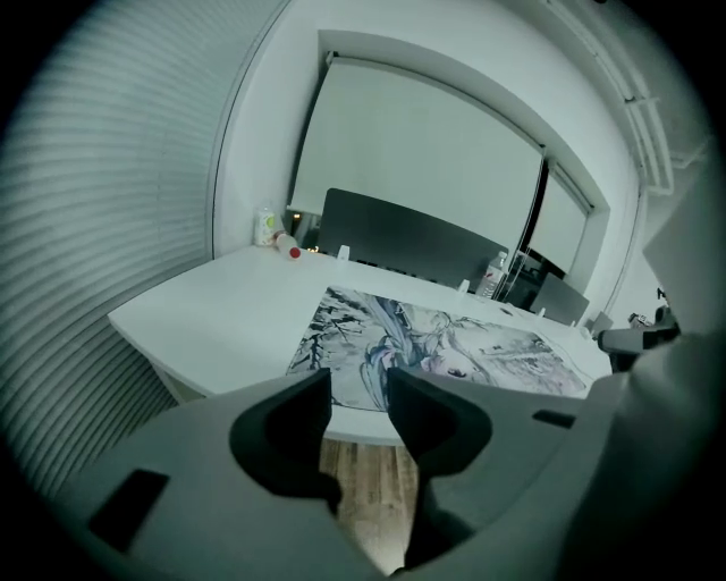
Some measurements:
What is the depth value of the surface at (374, 394)?
(A) 107 mm (B) 189 mm
Answer:
B
What is the depth value of the surface at (385, 243)?
(A) 1316 mm (B) 293 mm (C) 621 mm
Answer:
C
What is the depth value of the surface at (386, 257)?
(A) 399 mm (B) 644 mm
Answer:
B
What is the depth value of the surface at (440, 358)?
(A) 276 mm (B) 417 mm
Answer:
A
What is the depth value of the surface at (465, 233)?
(A) 589 mm (B) 2403 mm (C) 1190 mm
Answer:
A
